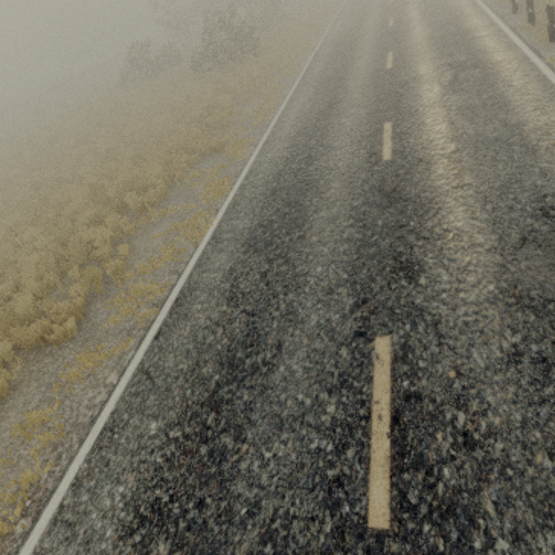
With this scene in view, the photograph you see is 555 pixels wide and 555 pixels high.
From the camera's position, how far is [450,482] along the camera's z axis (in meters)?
4.65

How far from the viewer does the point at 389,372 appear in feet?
18.9

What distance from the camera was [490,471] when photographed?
4.64 m

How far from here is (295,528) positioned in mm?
4679

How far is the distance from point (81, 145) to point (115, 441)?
1763cm

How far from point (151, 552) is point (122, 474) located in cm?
107

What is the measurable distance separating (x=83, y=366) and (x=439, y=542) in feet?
18.9

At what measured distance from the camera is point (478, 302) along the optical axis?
6.25 metres

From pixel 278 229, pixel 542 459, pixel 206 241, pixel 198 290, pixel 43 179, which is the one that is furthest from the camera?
pixel 43 179

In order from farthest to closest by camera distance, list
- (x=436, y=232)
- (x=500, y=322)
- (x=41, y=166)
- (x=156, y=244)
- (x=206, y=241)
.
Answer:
(x=41, y=166)
(x=156, y=244)
(x=206, y=241)
(x=436, y=232)
(x=500, y=322)

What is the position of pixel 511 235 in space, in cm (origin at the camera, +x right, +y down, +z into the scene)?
(318, -64, 711)

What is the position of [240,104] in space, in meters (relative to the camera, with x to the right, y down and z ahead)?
(-1.57, -7.23, 19.42)

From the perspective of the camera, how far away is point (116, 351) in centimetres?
784

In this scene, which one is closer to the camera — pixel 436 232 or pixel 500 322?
pixel 500 322

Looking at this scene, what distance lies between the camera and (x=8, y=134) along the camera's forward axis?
3178cm

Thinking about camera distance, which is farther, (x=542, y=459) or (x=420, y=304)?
(x=420, y=304)

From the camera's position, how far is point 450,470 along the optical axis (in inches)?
186

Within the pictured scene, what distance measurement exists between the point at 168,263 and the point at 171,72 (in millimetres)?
26445

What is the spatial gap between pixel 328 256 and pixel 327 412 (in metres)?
2.97

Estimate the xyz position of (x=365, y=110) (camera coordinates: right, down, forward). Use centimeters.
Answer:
(236, -460, 1313)

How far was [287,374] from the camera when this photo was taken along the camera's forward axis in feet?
20.2

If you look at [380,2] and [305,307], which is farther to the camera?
[380,2]

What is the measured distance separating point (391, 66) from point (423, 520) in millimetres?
14842
